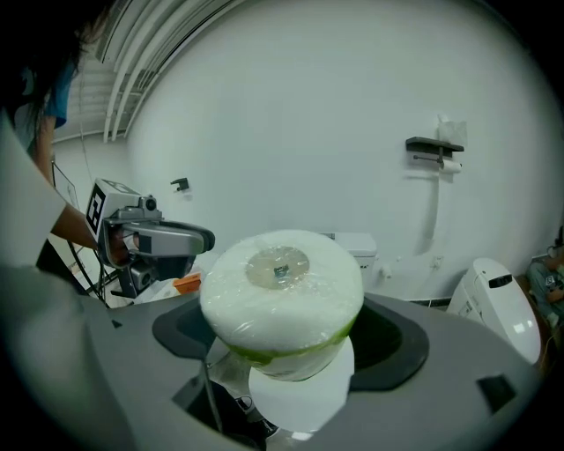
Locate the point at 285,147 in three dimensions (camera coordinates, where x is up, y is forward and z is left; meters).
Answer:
(0.424, 0.655, -0.018)

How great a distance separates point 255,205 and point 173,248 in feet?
2.551

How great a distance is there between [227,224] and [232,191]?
0.285m

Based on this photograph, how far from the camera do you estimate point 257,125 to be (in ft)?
2.148

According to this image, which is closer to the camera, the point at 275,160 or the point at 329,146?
the point at 329,146

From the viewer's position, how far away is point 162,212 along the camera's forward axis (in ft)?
4.925

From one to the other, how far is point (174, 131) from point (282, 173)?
3.952 ft

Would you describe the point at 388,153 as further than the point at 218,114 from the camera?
No

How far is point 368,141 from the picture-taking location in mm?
496

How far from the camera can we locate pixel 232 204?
94.3cm

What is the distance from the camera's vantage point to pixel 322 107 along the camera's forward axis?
1.663ft

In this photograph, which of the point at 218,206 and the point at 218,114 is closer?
the point at 218,114

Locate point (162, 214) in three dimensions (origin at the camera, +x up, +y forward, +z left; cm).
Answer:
(16.8, 152.2, 169.5)

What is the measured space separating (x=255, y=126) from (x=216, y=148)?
0.343 m

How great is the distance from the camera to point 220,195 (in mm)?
952

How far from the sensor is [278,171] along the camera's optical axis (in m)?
0.722

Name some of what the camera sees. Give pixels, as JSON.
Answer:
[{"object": "wall holder", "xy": [434, 147]}]
